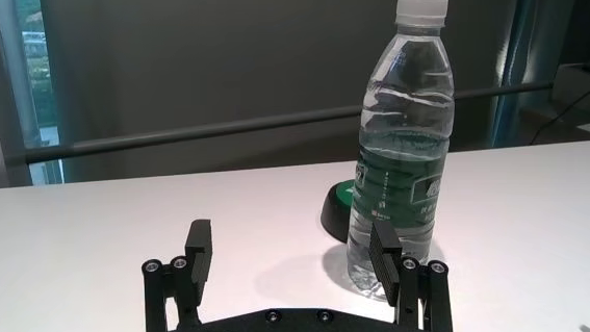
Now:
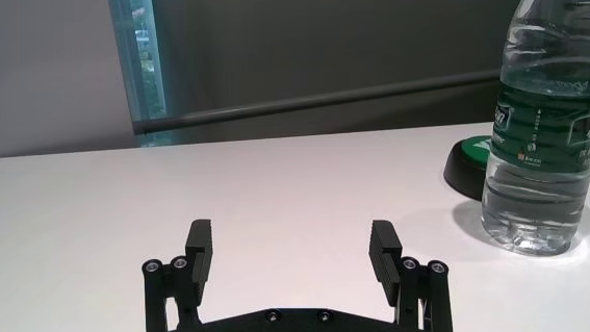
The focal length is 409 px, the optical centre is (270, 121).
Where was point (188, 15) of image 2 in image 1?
[85, 34]
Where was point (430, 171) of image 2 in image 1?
[307, 213]
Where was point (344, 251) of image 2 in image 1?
[212, 305]
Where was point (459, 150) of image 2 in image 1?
[333, 194]
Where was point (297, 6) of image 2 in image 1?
[201, 32]
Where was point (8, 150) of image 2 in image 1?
out of view
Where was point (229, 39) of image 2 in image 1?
[130, 61]
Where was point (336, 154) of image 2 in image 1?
[222, 194]
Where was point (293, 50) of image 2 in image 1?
[198, 75]
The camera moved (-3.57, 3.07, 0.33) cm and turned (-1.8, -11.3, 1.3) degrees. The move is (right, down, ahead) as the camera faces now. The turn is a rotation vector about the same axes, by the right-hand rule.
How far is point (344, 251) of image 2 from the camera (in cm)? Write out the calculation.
In image 1: (212, 305)
Lens distortion: small
Without the rotation = (212, 305) rotated by (1.8, 11.3, -1.3) degrees = (297, 289)
Disparity in x = 297 − 344 = -47 px
Pixels from centre = 297 − 270 = 27 px
Depth = (focal length × move right − pixels from centre × move ahead) / disparity = (409 × (-3.57) − 27 × 0.33) / (-47) = (-1460.13 − 8.91) / (-47) = -1469.04 / (-47) = 31.3 cm
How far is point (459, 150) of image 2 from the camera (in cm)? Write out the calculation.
In image 1: (333, 194)
Lens distortion: small
Without the rotation = (333, 194) rotated by (1.8, 11.3, -1.3) degrees = (420, 182)
Disparity in x = 420 − 459 = -39 px
Pixels from centre = 420 − 270 = 150 px
Depth = (focal length × move right − pixels from centre × move ahead) / disparity = (409 × (-3.57) − 150 × 0.33) / (-39) = (-1460.13 − 49.5) / (-39) = -1509.63 / (-39) = 38.7 cm
